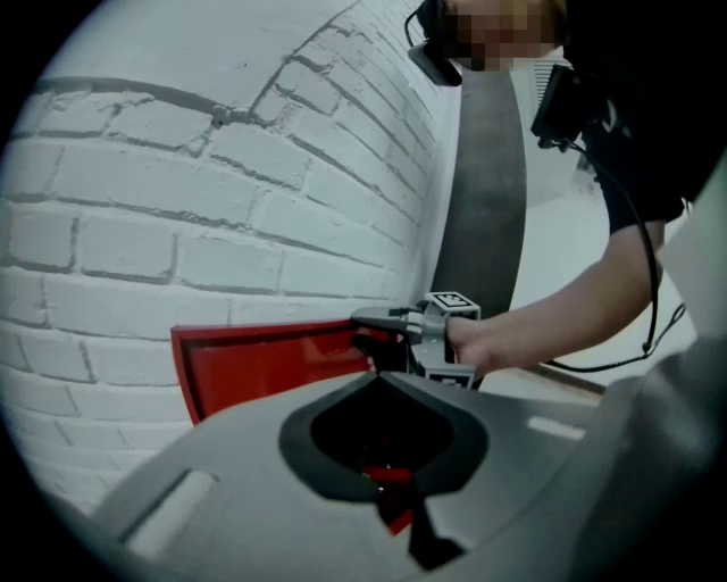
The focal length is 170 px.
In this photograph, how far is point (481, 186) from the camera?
35.2 cm

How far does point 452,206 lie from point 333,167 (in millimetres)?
343

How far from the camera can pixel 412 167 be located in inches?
12.80

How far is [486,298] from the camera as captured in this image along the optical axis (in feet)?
1.127

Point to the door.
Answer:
(274,364)

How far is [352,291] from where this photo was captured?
291 millimetres

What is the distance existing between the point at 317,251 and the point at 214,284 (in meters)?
0.132

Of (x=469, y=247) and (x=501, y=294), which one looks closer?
(x=501, y=294)

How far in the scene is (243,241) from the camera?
0.521 ft

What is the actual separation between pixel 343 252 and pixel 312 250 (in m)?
0.052

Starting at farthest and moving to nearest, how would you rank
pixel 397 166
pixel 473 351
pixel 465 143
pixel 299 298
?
pixel 465 143 > pixel 397 166 > pixel 299 298 > pixel 473 351

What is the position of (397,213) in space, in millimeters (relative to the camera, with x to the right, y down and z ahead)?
(62, -152, 324)

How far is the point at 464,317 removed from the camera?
220mm

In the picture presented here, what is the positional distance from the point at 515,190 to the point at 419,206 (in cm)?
24.2

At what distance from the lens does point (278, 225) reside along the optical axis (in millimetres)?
182

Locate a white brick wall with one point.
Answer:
[172,193]

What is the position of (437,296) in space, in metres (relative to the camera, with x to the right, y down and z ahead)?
(0.111, 0.011, 0.254)

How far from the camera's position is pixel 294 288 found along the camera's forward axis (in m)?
0.216

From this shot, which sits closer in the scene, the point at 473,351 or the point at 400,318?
the point at 473,351
